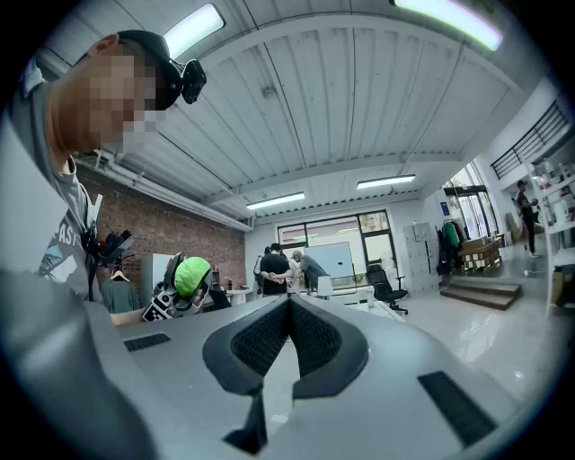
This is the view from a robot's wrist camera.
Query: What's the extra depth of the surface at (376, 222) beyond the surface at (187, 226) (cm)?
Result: 129
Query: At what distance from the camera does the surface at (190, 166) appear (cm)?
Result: 175
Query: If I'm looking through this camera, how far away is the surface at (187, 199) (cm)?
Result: 205
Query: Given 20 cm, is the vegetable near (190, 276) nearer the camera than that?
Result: No
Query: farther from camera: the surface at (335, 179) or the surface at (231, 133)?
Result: surface at (335, 179)
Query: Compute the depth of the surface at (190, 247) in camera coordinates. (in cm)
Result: 238
